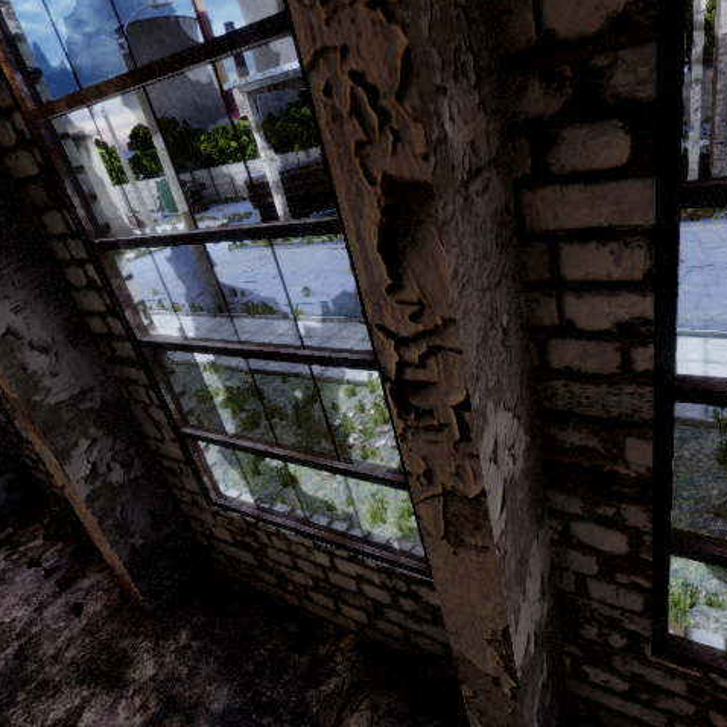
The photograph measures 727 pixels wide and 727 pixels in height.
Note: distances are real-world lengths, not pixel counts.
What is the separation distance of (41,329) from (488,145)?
461 centimetres

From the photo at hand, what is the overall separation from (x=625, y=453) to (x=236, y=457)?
27.3 feet

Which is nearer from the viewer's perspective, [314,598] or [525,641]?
[525,641]

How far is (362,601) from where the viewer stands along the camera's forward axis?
503cm

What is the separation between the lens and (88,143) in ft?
114

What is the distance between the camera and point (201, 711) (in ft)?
17.4

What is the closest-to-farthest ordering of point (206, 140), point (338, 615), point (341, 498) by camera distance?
point (338, 615) < point (341, 498) < point (206, 140)

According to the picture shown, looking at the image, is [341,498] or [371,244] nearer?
[371,244]

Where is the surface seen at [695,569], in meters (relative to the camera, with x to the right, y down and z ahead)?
(3.84, 2.36, 5.45)

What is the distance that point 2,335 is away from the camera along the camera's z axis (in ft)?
15.2

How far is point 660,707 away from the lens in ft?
11.3

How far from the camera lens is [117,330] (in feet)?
16.1

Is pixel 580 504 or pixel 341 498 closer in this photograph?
pixel 580 504

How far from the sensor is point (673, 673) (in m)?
3.22

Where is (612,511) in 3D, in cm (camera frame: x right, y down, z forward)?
(147, 87, 282)

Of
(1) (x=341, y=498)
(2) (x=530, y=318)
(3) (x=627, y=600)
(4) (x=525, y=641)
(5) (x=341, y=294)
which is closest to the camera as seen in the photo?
(2) (x=530, y=318)

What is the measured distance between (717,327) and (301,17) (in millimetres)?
11085

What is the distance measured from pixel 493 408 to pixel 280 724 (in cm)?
445

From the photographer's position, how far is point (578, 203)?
205 centimetres

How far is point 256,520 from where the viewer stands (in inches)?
214

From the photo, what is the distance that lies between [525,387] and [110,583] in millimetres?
6681

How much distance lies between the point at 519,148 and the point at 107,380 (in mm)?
4857

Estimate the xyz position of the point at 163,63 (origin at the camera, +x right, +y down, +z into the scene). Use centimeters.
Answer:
(-121, -185, 297)
